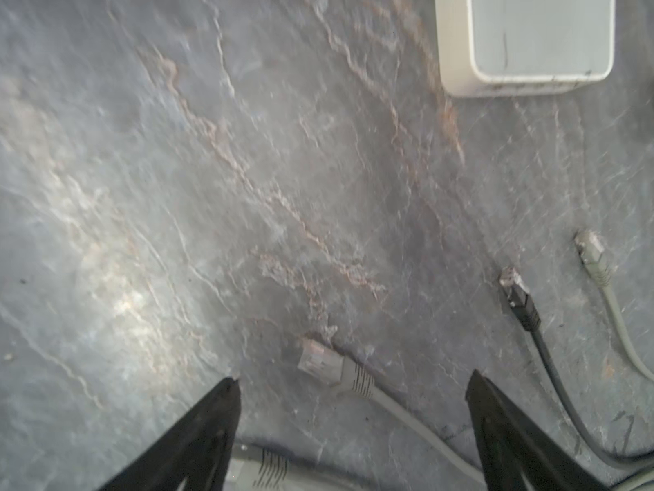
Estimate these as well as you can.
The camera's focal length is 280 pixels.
From the wrist camera, does the grey Ethernet plug at (318, 361) show up left or right of the gripper?

For the grey Ethernet plug at (318, 361), it's left.

Along the approach direction, how far is the grey Ethernet plug at (318, 361) past the fingertips?

3.6 centimeters along the approach axis.

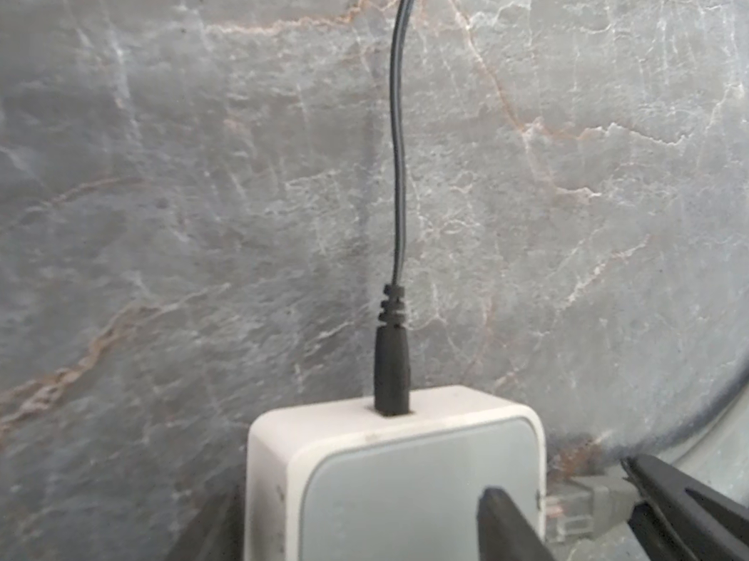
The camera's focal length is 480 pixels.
From the wrist camera, does the black power plug at (394, 368) show up left or right of the gripper?

For the black power plug at (394, 368), it's right.

Along the approach direction, how far is the black power plug at (394, 368) past the fingertips?

2.2 centimeters along the approach axis.

